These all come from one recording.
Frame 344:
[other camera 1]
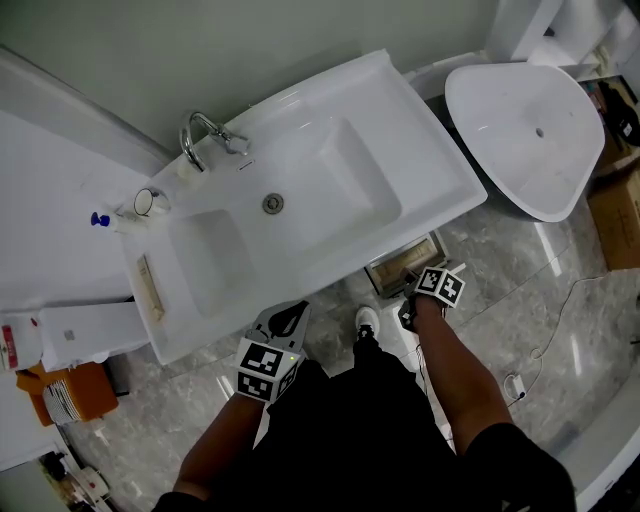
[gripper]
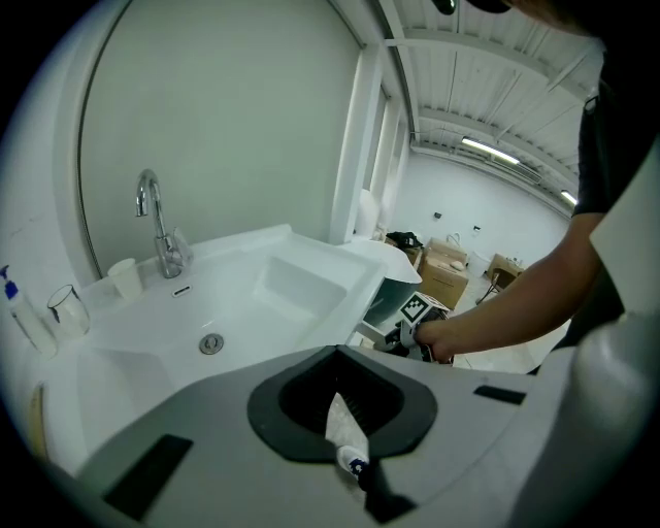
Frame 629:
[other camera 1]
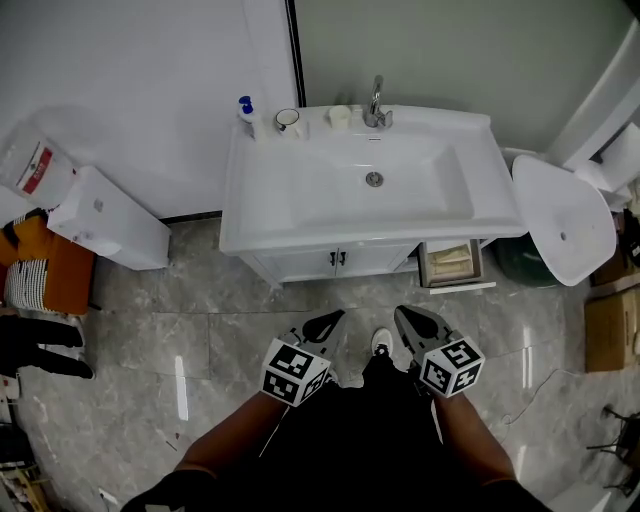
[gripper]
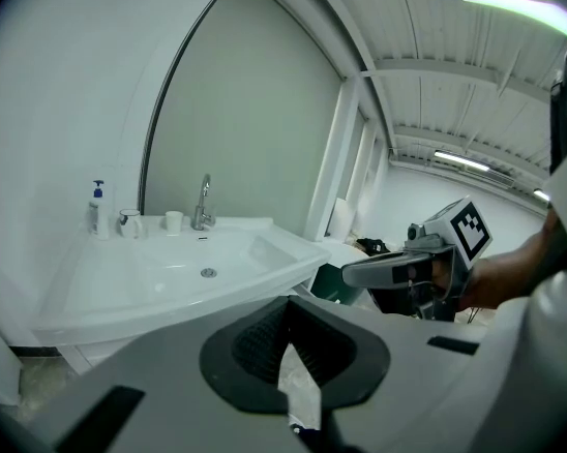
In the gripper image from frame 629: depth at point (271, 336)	9 centimeters.
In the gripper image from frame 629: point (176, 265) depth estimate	57 centimeters.
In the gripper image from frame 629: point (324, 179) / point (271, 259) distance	126 centimeters.
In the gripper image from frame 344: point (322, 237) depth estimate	144 centimeters.
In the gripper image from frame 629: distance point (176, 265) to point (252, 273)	33 centimeters.
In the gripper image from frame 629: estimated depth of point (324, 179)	168 centimeters.
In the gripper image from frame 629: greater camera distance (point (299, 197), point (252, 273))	Point (299, 197).
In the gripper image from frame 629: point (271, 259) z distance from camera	76 centimeters.
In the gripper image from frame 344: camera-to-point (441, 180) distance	318 centimeters.
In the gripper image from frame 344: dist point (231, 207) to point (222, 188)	10 centimeters.
